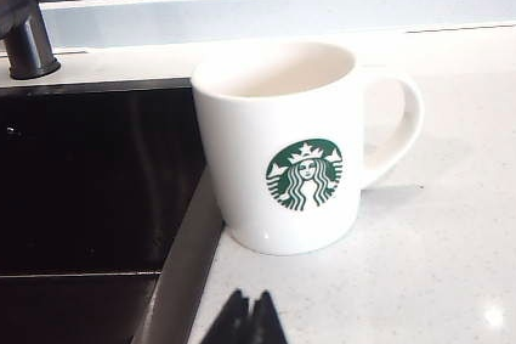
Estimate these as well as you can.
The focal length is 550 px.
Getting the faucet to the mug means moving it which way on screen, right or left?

right

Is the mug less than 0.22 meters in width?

yep

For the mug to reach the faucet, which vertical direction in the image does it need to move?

up

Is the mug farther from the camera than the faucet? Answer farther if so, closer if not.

closer

